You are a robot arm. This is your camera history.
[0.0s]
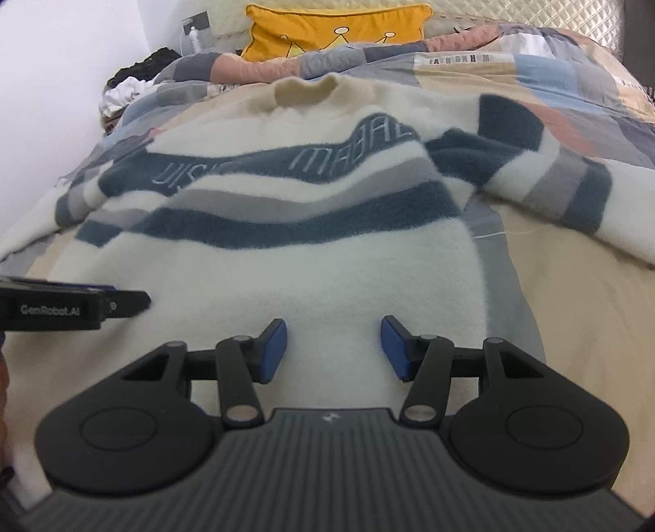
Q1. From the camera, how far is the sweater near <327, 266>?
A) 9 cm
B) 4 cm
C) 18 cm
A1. C)

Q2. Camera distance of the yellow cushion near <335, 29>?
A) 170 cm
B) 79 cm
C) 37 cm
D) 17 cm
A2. B)

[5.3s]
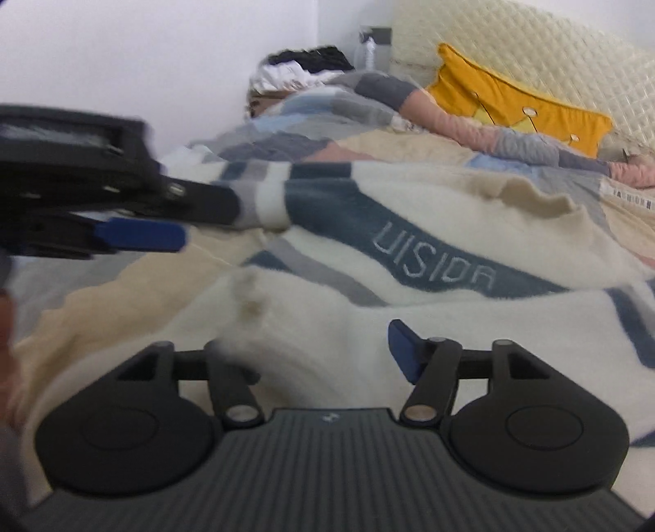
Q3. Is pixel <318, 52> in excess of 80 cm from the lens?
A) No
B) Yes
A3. B)

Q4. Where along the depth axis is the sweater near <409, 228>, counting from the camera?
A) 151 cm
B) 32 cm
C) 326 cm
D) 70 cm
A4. B)

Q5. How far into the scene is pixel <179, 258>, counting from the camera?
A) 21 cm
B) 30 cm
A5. B)

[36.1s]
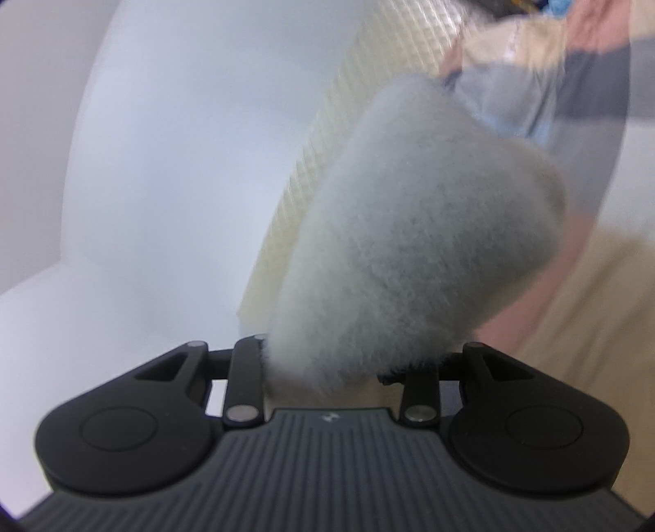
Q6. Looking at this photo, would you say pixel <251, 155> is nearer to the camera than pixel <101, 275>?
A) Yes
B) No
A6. A)

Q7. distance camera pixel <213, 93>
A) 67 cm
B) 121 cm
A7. B)

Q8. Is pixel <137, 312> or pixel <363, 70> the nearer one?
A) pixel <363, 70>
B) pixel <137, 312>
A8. A)

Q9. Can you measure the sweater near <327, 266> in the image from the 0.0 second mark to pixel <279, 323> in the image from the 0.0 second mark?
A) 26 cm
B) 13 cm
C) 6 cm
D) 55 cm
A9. C)

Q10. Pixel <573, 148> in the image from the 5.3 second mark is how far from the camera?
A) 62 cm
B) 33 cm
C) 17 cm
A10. A)

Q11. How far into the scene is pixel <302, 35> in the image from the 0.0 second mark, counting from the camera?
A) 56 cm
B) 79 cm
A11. B)

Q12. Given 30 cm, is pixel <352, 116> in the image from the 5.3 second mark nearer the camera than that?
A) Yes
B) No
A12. B)

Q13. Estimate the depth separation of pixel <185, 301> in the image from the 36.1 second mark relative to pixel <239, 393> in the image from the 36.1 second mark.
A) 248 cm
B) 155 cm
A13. B)

